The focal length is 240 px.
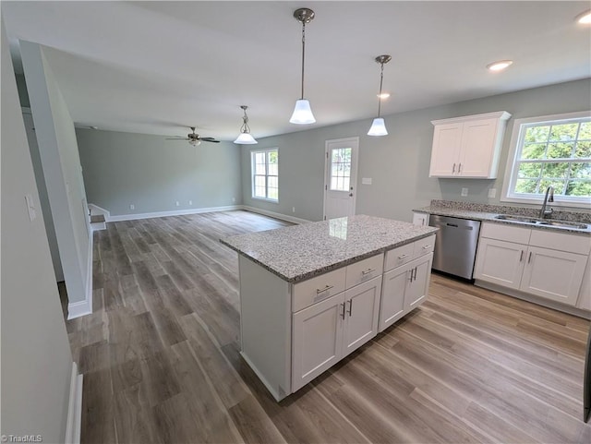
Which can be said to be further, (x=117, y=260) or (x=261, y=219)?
(x=261, y=219)

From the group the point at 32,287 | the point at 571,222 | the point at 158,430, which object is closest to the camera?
the point at 32,287

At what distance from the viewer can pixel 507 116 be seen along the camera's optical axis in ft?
10.0

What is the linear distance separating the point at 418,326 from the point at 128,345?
2586 millimetres

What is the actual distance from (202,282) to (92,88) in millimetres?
2879

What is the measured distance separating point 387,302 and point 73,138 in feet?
19.1

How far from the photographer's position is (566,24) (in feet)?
5.61

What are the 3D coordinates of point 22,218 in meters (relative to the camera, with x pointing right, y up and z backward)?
(-1.22, 0.02, -1.08)

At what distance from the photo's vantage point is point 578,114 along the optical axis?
2646 mm

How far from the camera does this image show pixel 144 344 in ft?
6.65

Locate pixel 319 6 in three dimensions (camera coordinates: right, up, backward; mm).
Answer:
(151, 1381, -1546)

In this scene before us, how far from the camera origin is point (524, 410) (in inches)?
59.0

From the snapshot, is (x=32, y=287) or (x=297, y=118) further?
(x=297, y=118)

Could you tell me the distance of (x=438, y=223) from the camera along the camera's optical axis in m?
3.25

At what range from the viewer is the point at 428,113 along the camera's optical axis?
3.85m

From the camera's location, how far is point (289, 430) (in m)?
1.37

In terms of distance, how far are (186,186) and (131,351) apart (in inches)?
256

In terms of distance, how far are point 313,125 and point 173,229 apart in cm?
413

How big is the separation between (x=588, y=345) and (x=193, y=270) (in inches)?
144

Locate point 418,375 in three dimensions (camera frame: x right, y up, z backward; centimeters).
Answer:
(89, -111, -175)

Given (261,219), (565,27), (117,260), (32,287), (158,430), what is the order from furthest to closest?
(261,219), (117,260), (565,27), (158,430), (32,287)

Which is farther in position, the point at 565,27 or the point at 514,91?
the point at 514,91

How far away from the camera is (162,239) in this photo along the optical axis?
197 inches
